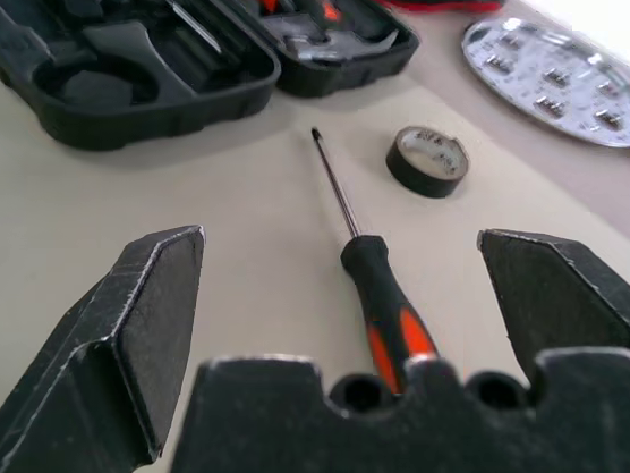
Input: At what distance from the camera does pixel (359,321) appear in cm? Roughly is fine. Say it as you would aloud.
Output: twenty-one centimetres
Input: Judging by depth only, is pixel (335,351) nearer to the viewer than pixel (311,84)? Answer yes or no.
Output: yes
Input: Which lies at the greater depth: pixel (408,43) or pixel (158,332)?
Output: pixel (408,43)
